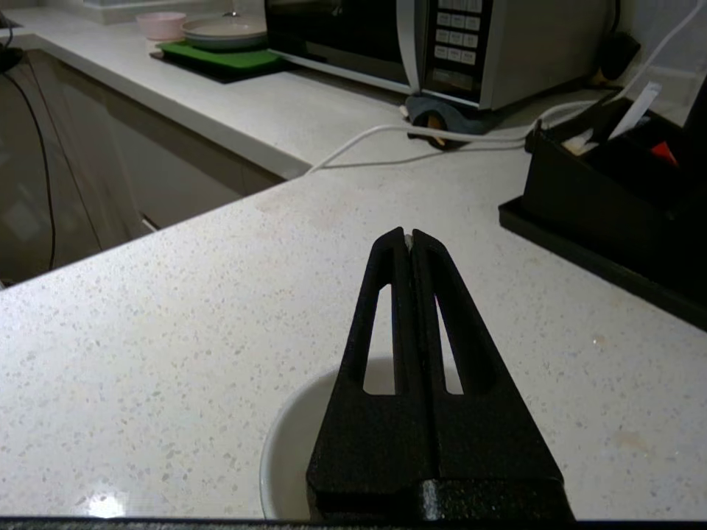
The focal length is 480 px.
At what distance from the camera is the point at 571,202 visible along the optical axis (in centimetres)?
38.4

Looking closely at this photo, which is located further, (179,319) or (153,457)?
(179,319)

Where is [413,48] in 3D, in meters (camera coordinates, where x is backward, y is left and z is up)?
(-0.634, -0.080, 0.285)

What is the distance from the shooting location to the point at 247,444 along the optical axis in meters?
0.267

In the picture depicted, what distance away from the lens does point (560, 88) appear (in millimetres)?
766

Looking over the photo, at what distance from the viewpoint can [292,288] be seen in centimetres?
37.7

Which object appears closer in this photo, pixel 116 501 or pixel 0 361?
pixel 116 501

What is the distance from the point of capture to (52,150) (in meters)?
1.364

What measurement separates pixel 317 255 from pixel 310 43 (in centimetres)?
54.3

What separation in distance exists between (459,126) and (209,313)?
405 mm

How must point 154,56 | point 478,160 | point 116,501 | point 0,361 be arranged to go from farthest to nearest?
point 154,56
point 478,160
point 0,361
point 116,501

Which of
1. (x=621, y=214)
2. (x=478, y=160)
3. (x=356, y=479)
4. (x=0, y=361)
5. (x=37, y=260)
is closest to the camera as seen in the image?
(x=356, y=479)

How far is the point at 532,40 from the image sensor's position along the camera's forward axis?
2.066ft

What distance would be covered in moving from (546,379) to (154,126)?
87.8 centimetres

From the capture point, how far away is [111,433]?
0.896ft

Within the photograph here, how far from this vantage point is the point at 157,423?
278 millimetres

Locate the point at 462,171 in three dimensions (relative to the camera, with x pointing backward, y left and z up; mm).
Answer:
(-541, -124, 105)

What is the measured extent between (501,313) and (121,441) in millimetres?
260

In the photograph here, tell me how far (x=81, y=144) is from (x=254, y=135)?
980mm

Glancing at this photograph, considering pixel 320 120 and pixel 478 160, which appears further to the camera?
pixel 320 120

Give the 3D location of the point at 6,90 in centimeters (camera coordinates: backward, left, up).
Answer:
(-122.4, 86.6, 43.5)

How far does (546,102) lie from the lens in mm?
719

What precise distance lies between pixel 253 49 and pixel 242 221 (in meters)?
0.655
